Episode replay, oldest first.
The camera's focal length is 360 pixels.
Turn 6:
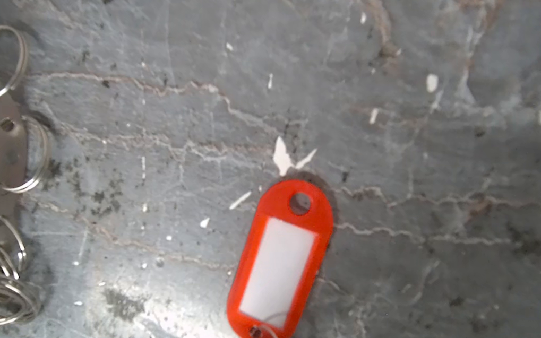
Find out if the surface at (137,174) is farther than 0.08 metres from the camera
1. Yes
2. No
1. Yes
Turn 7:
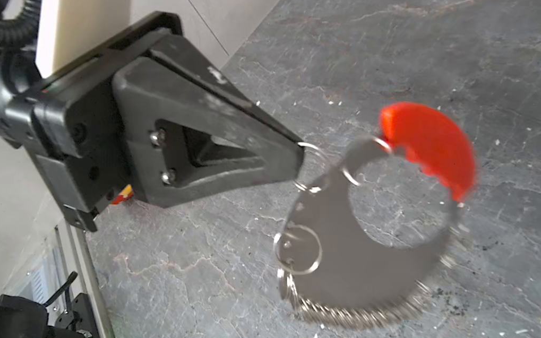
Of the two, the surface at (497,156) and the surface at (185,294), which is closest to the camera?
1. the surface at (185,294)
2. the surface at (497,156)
2. the surface at (497,156)
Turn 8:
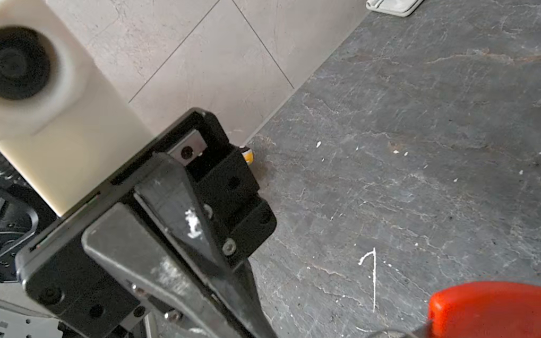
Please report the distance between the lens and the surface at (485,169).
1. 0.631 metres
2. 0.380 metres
2. 0.380 metres
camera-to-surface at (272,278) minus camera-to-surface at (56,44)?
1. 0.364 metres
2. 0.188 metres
1. 0.364 metres
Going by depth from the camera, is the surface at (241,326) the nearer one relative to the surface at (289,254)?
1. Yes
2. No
1. Yes
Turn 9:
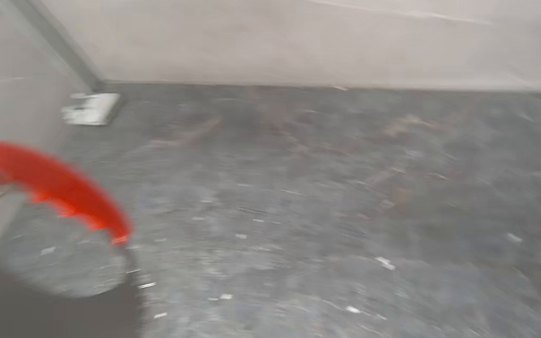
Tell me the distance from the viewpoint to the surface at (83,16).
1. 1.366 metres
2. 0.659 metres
2. 0.659 metres
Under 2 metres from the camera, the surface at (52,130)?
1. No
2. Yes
2. Yes
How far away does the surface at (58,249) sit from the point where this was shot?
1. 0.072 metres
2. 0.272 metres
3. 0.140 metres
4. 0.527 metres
4. 0.527 metres
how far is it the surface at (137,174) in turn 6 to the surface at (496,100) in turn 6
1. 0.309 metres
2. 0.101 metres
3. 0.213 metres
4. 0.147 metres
2. 0.101 metres
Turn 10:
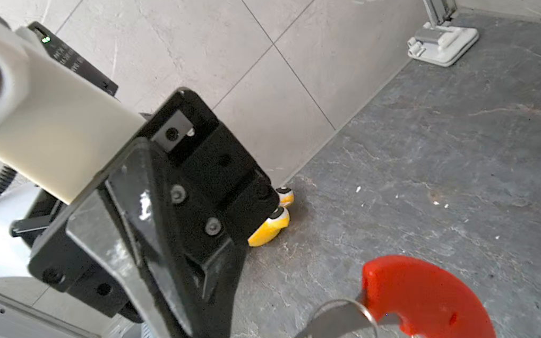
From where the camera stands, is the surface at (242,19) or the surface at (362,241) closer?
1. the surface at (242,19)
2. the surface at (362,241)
2. the surface at (362,241)
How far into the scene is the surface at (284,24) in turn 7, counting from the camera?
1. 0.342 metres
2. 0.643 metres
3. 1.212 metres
2. 0.643 metres
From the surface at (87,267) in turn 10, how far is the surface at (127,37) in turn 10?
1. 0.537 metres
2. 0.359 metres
1. 0.537 metres
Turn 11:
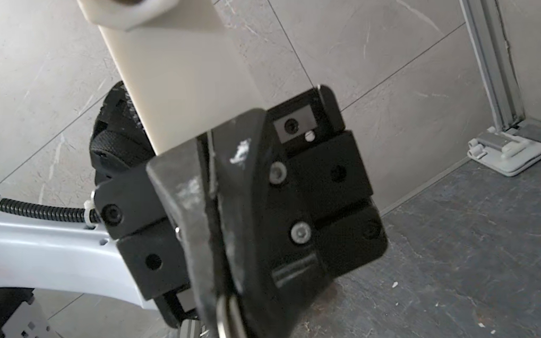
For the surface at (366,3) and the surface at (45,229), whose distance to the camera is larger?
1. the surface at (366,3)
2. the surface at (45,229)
1. the surface at (366,3)
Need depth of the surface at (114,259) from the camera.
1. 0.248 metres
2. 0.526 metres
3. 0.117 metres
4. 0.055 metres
1. 0.248 metres
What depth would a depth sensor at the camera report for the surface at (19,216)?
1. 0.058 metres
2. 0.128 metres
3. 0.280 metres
3. 0.280 metres
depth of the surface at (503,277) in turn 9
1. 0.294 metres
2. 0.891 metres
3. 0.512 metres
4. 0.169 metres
1. 0.294 metres
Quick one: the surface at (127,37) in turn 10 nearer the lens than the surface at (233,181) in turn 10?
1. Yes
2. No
2. No
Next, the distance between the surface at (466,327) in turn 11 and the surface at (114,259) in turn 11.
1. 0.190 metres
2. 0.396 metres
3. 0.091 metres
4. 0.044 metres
2. 0.396 metres
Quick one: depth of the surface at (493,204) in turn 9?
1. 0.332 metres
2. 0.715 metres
1. 0.332 metres
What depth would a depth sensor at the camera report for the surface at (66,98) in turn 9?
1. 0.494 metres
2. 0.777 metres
2. 0.777 metres
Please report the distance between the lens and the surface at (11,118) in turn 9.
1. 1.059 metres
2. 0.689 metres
2. 0.689 metres
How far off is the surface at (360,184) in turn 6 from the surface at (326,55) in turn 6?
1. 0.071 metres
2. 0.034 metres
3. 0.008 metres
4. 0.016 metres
2. 0.034 metres
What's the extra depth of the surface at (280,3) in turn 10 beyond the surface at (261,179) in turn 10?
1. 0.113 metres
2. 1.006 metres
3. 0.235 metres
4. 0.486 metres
4. 0.486 metres
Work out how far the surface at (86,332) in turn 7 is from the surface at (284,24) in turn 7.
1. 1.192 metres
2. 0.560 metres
2. 0.560 metres
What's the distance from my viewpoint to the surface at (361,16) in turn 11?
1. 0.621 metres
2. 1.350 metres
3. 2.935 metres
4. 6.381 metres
1. 0.621 metres
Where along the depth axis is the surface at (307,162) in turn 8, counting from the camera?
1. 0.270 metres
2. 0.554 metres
2. 0.554 metres
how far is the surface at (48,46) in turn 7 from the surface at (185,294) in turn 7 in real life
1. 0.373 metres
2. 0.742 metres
1. 0.373 metres
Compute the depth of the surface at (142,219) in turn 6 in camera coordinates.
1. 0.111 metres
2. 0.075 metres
1. 0.111 metres
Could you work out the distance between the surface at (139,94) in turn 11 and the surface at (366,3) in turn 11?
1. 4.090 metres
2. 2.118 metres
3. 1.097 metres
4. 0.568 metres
4. 0.568 metres
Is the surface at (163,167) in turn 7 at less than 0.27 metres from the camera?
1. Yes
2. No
1. Yes
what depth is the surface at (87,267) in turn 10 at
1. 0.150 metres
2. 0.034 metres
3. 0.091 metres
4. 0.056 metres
1. 0.150 metres
